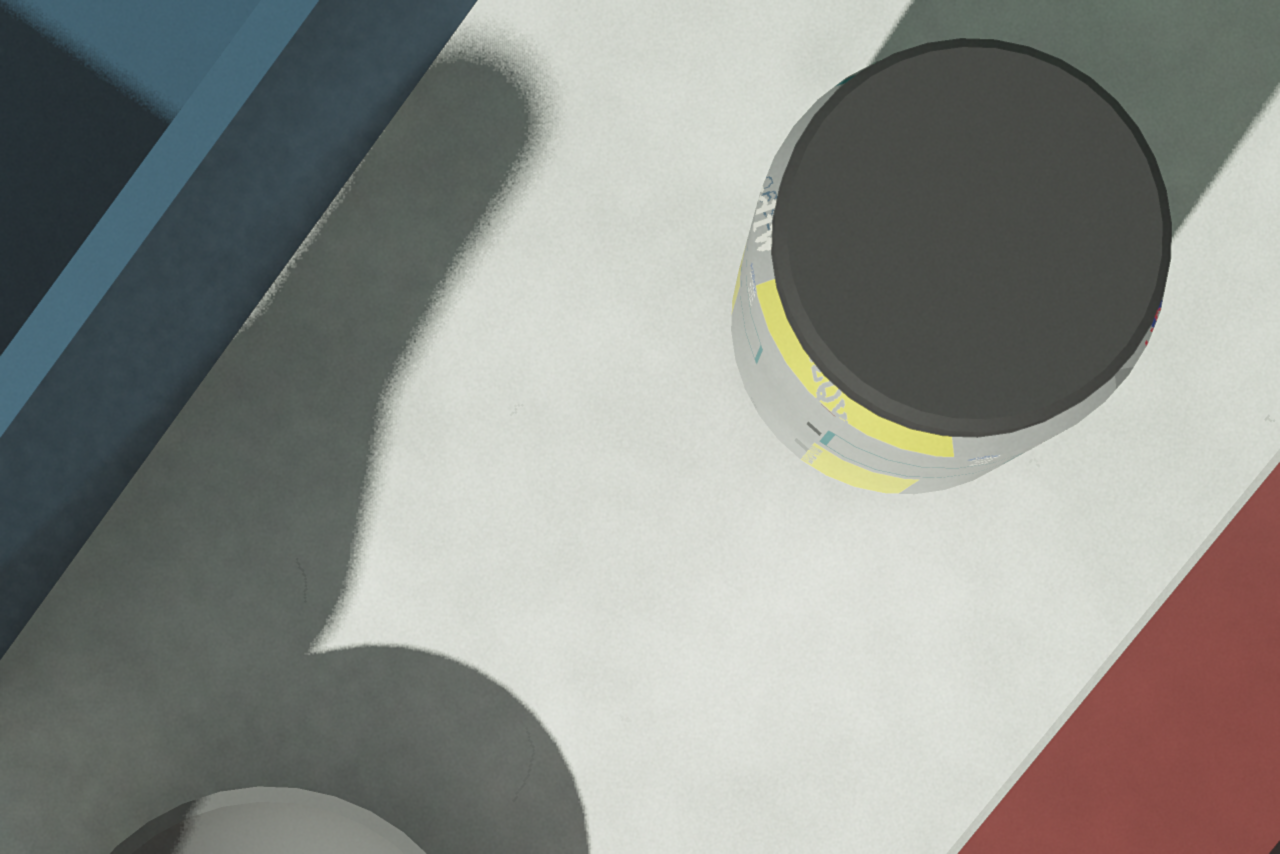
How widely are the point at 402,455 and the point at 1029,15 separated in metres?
0.165

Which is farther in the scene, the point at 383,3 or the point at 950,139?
the point at 383,3

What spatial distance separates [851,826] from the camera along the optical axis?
1.916 ft

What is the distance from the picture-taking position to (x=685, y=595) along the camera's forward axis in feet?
1.929

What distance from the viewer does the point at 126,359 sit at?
51.7 centimetres

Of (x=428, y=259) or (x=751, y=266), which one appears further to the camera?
(x=428, y=259)

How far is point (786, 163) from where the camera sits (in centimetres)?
48.6

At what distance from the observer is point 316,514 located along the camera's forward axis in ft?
1.933

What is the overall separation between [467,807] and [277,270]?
4.74 inches

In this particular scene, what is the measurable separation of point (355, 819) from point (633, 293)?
0.418 feet

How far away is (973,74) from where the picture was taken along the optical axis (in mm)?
469

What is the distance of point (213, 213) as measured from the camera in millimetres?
506

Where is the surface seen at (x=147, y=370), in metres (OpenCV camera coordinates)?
(-0.095, -0.011, 0.538)

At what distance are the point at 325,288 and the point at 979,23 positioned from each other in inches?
5.97

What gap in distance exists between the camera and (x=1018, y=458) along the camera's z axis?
591 mm

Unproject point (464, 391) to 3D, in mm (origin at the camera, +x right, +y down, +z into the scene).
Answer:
(-37, -8, 592)
